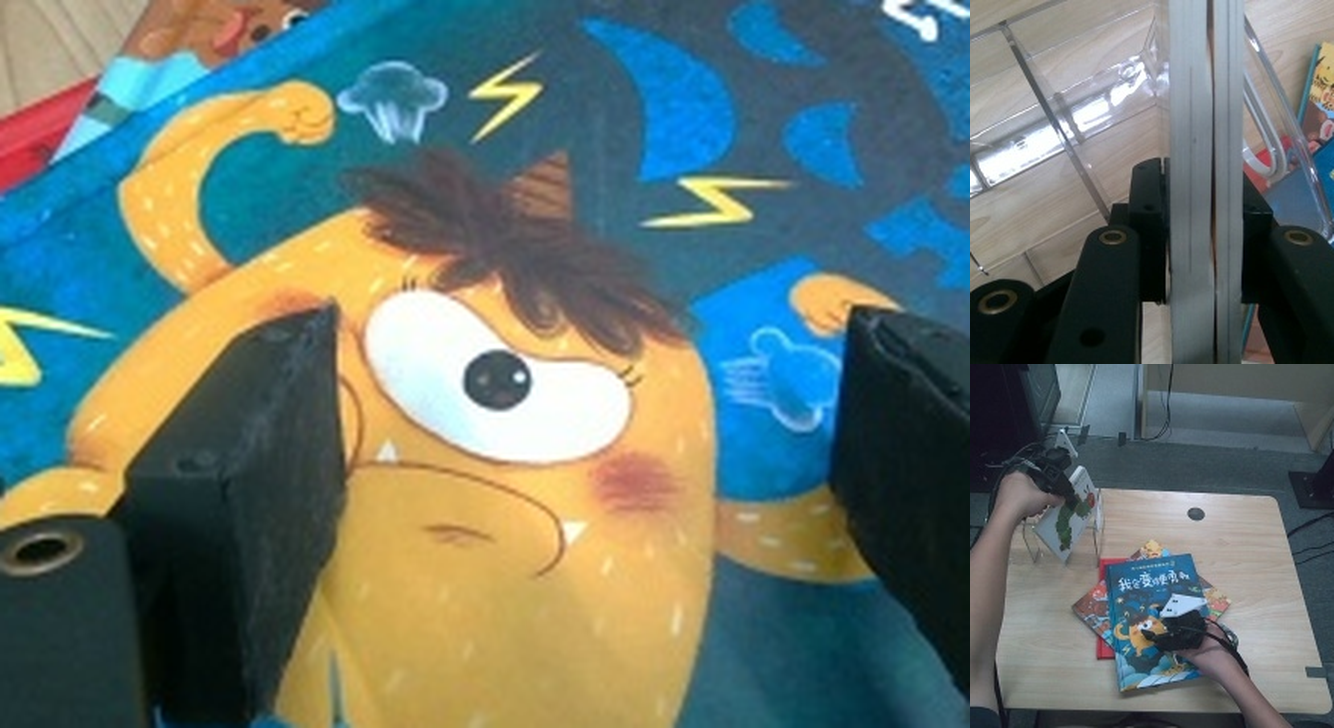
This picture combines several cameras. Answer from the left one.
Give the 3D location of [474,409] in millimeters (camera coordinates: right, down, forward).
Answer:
(-1, 5, 112)

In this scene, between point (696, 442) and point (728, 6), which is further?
point (728, 6)

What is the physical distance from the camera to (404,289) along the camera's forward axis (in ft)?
0.396

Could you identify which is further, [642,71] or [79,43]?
[79,43]

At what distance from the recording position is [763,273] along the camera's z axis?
120 millimetres

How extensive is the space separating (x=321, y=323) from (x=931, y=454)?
5.8 cm

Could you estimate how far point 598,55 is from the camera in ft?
0.461

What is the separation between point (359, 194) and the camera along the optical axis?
129mm

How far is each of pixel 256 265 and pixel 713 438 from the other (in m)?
0.065

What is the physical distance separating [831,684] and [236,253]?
0.092 m

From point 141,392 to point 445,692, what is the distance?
5.3cm

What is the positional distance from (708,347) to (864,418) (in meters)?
0.031

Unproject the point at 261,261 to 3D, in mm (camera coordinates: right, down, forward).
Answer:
(-31, -14, 124)

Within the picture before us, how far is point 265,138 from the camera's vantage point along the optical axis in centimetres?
13.5

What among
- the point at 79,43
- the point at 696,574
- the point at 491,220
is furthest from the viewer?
the point at 79,43

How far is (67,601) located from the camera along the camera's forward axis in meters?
0.060

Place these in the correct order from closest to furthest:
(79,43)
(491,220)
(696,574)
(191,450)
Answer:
(191,450)
(696,574)
(491,220)
(79,43)

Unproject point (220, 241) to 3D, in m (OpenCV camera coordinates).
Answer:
(-0.037, -0.017, 0.126)

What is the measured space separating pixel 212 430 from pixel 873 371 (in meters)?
0.060

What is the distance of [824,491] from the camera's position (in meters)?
0.105

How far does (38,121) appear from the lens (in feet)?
0.531

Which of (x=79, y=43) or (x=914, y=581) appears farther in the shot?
(x=79, y=43)

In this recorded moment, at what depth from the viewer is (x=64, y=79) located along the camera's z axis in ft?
0.602
